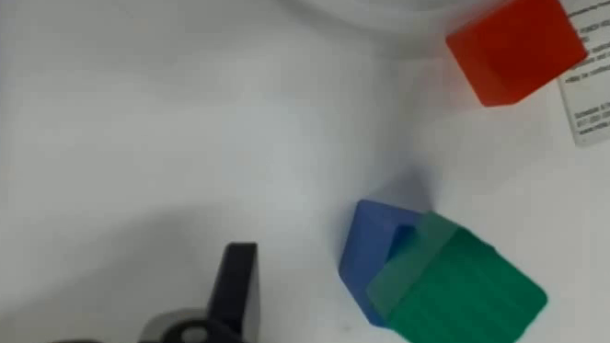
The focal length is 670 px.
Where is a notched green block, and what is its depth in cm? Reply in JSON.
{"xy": [459, 302], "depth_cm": 15.6}
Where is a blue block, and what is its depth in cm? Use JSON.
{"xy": [381, 222], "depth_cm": 20.5}
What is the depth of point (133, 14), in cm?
22.7
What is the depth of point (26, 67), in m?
0.225
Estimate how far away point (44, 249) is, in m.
0.233
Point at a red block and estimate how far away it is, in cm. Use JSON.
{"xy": [520, 45], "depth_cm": 21.4}
